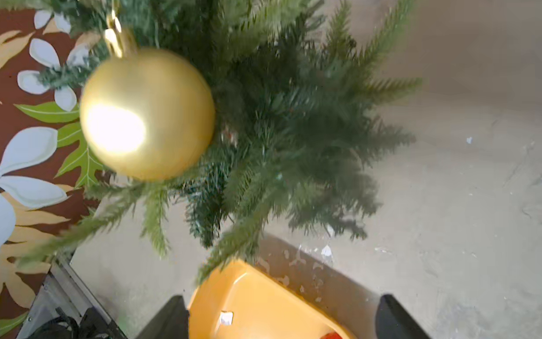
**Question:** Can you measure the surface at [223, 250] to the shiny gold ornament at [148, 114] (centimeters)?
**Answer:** about 9.3 cm

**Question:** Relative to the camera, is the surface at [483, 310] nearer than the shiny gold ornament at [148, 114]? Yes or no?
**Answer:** no

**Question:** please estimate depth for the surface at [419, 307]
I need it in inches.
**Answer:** about 13.9 in

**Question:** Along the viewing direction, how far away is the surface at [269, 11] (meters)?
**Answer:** about 0.158 m

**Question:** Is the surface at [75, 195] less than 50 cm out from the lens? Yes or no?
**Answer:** no

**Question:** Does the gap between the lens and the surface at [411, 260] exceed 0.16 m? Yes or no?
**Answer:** yes

